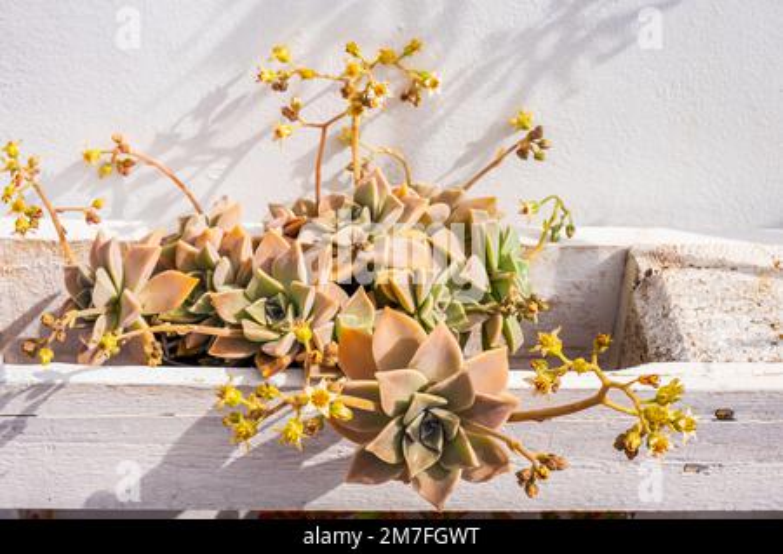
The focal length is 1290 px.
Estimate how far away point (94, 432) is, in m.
0.706
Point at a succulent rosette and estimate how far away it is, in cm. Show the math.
Position in the image: (423, 406)
Edges: (362, 330), (481, 479)
Apparent size = sqrt((481 - 362)**2 + (479 - 330)**2) = 191 px
True size ~ 9.9 cm
Depth = focal length * true size / apparent size = 1290 * 9.9 / 191 = 66.9 cm
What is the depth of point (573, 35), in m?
0.823
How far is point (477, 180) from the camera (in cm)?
84.6
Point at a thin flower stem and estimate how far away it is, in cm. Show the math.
Position in the image: (183, 331)
Edges: (119, 337), (240, 331)
Apparent size = sqrt((240 - 119)**2 + (337 - 331)**2) = 121 px
True size ~ 6.7 cm
Depth = focal length * true size / apparent size = 1290 * 6.7 / 121 = 71.4 cm
